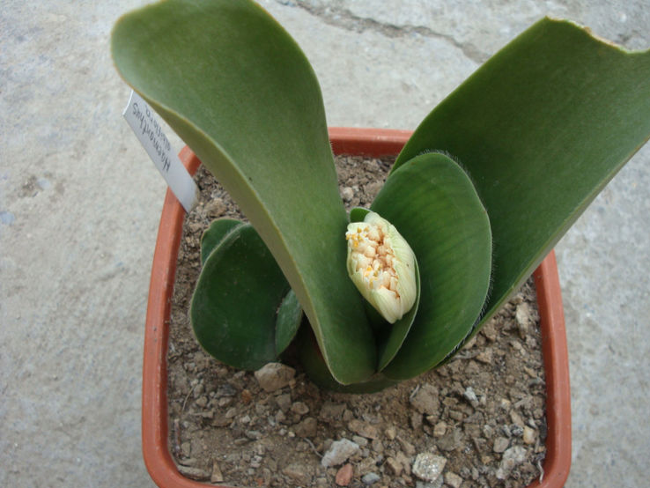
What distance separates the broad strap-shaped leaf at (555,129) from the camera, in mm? 248
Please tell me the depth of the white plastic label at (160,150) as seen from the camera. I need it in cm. 30.4
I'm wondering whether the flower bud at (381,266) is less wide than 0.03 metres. Yes
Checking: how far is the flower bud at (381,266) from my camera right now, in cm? 24.4
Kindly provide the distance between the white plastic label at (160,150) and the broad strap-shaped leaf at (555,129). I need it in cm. 13.3
